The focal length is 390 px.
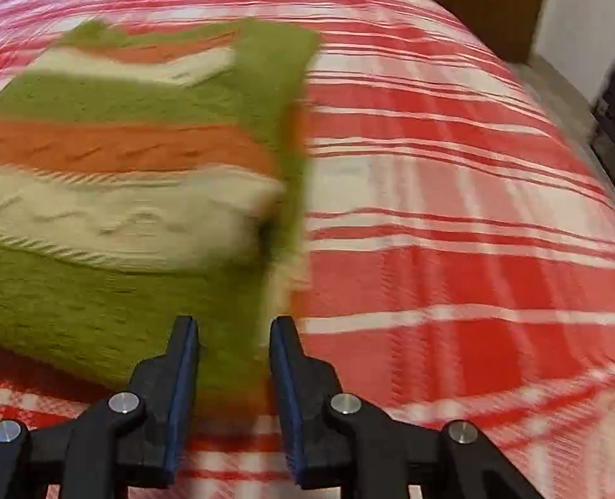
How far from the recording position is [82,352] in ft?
0.366

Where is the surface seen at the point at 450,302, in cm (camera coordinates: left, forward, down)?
(-6.2, 16.0, 2.3)

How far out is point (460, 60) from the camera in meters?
0.337

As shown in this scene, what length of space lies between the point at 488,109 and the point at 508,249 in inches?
5.81

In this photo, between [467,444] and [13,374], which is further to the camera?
[13,374]

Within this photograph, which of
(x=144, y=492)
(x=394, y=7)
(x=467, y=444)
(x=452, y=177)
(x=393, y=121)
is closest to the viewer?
(x=467, y=444)

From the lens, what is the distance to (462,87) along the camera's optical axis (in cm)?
29.5

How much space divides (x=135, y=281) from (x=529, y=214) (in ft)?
0.680

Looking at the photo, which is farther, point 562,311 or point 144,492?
point 562,311

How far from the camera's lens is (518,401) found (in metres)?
0.131

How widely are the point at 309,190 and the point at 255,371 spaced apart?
0.102 metres

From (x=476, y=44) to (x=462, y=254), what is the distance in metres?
0.367

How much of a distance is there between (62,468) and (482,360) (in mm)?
145

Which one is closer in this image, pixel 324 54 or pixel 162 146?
pixel 162 146

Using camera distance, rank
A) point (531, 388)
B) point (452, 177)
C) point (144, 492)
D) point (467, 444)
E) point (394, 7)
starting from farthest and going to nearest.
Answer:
point (394, 7) > point (452, 177) > point (531, 388) > point (144, 492) > point (467, 444)

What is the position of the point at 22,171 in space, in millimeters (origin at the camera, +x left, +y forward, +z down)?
(129, 142, -35)

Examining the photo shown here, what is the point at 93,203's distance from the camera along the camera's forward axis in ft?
0.463

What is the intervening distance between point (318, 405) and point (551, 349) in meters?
0.126

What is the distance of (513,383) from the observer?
136 millimetres

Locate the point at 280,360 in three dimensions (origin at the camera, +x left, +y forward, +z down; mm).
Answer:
(6, 98, 29)

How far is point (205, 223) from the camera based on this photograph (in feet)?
0.459

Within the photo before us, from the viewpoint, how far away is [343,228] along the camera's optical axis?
181mm

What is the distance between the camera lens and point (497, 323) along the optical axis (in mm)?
154
